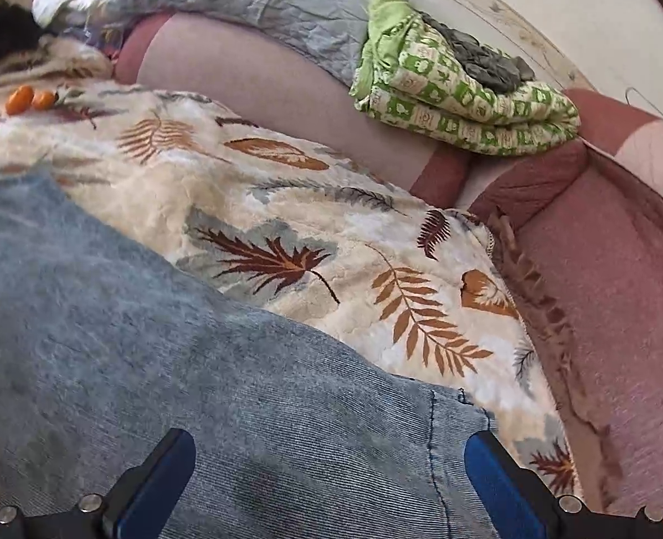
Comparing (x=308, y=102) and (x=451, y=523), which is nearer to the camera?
(x=451, y=523)

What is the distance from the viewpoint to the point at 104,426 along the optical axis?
11.0 cm

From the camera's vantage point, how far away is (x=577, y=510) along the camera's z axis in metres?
0.050

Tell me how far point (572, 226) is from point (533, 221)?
0.368 feet

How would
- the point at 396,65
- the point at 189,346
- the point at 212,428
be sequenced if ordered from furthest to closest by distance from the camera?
1. the point at 396,65
2. the point at 189,346
3. the point at 212,428

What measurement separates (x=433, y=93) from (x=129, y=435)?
584 millimetres

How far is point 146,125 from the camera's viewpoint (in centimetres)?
37.6

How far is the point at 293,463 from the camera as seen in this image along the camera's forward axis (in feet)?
0.447

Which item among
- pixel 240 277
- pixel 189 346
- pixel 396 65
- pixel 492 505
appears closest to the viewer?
pixel 492 505

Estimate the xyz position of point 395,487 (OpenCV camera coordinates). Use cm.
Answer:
(3.3, 10.8, 14.3)

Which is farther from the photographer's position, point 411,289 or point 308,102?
point 308,102

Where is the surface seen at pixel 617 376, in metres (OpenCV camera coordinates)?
(0.405, 0.124, 0.334)

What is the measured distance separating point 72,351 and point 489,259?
0.632 metres

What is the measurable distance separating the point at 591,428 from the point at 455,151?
22.12 inches

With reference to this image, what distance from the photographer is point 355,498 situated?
0.129m

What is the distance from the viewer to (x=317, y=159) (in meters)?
0.547

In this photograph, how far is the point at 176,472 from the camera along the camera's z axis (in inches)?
3.14

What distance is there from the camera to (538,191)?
2.100 feet

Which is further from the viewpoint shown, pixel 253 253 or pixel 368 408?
pixel 253 253

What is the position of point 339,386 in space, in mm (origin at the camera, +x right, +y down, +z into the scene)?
(5, 67, 188)

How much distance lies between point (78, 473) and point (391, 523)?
14.4 cm

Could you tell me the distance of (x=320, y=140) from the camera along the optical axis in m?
0.624

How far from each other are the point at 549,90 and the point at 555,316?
0.447 m
